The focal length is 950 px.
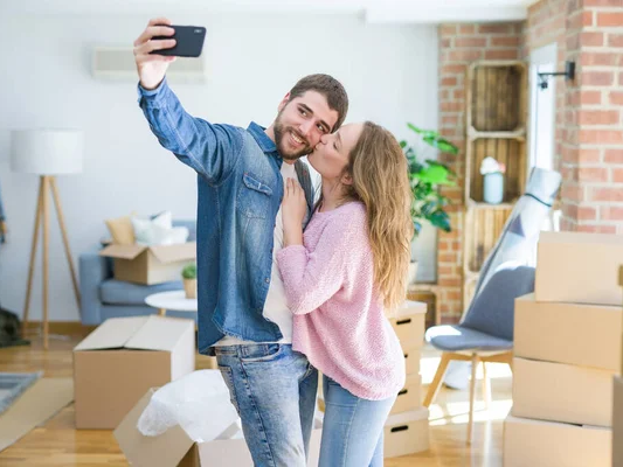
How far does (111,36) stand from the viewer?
6.79 m

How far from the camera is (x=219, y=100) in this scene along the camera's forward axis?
22.5 feet

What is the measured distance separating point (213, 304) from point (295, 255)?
0.21 metres

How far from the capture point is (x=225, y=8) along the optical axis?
6.58 meters

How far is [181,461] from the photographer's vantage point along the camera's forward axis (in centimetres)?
322

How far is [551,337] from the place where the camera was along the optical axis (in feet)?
11.2

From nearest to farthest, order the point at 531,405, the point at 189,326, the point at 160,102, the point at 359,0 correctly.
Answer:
1. the point at 160,102
2. the point at 531,405
3. the point at 189,326
4. the point at 359,0

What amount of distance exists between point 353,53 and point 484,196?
4.62 feet

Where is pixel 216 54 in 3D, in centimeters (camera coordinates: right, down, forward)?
(-68, -130, 685)

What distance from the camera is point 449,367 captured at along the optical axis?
5.38 meters

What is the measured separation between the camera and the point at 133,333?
470cm

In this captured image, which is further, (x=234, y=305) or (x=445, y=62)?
(x=445, y=62)

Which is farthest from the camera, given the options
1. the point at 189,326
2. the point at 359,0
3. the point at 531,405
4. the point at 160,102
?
the point at 359,0

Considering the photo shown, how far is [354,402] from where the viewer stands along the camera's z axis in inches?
83.3

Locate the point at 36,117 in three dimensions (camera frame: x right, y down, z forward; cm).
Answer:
(-199, -84, 685)

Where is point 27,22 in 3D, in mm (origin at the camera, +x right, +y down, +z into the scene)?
(-2039, -1515, 6788)

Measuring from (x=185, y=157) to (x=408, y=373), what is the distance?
2.39 meters

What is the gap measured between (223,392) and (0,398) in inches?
78.7

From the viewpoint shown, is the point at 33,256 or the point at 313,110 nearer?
the point at 313,110

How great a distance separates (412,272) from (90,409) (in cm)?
261

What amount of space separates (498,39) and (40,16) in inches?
129

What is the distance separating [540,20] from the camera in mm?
5941

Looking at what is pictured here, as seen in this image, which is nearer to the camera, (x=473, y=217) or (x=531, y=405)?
(x=531, y=405)
